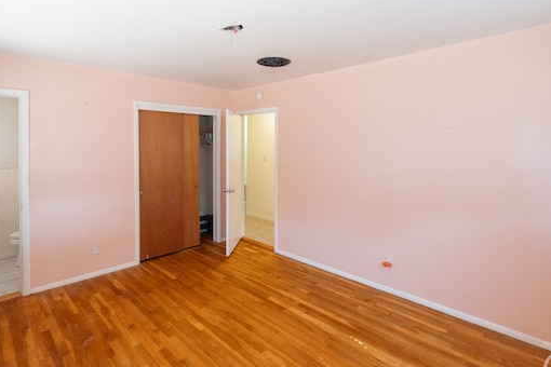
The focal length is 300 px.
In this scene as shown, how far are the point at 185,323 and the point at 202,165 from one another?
3011mm

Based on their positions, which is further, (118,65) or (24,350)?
(118,65)

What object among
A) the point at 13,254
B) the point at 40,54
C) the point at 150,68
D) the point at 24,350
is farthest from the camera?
the point at 13,254

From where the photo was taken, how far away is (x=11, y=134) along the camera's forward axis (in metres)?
3.76

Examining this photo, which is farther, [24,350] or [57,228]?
[57,228]

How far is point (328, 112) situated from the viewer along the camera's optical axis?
3496 millimetres

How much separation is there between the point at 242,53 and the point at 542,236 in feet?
9.22

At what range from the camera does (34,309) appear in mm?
2816

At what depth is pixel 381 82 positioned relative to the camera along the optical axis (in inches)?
118

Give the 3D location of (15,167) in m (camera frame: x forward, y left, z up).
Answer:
(3.85, 3.35, 0.21)

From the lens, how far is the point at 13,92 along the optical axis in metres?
2.79

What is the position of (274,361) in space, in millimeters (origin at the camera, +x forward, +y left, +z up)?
(2191, 6, -1235)

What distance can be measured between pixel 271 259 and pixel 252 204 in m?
2.55

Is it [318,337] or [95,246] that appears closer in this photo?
[318,337]

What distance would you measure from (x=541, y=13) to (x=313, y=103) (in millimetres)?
2127

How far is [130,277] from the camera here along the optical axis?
349 centimetres

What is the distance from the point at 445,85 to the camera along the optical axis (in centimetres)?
261

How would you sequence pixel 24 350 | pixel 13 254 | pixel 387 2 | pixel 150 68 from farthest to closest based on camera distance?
pixel 13 254 → pixel 150 68 → pixel 24 350 → pixel 387 2

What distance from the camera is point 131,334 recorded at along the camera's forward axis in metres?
2.47

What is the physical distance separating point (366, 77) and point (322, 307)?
2334mm

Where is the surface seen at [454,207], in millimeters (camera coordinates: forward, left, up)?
(2676, -1562, -205)

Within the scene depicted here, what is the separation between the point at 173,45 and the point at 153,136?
5.38 feet

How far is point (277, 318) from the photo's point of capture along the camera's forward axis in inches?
106
